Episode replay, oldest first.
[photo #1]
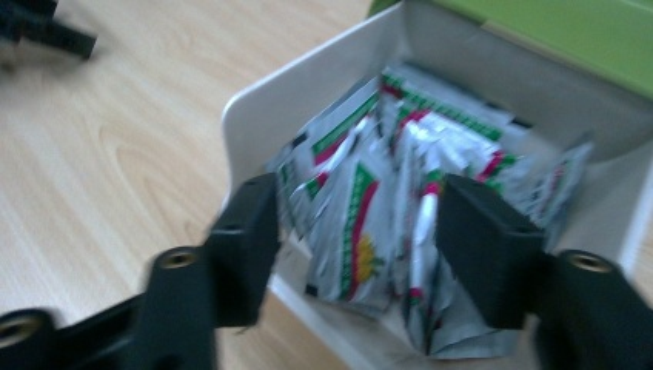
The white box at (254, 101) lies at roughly 13.4 cm from the camera.
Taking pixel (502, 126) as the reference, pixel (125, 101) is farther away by 10.8 cm.
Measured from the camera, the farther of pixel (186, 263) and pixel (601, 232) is pixel (601, 232).
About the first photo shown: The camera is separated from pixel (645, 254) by 23.5 cm.
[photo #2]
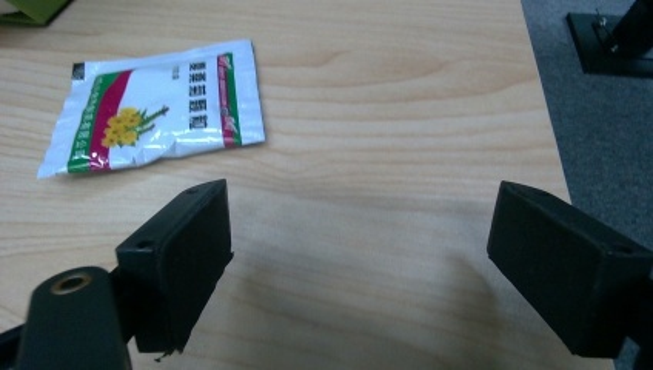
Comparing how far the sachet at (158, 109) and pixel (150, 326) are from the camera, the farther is the sachet at (158, 109).
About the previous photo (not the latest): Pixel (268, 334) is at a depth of 18.3 cm.
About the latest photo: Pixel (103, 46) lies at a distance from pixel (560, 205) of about 21.4 cm.
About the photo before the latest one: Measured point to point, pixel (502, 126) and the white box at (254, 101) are 12.7 cm apart.
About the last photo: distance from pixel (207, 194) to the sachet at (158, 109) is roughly 7.6 cm
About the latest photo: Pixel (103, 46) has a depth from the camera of 17.6 cm.
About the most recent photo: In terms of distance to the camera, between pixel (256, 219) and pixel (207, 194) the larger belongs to pixel (256, 219).
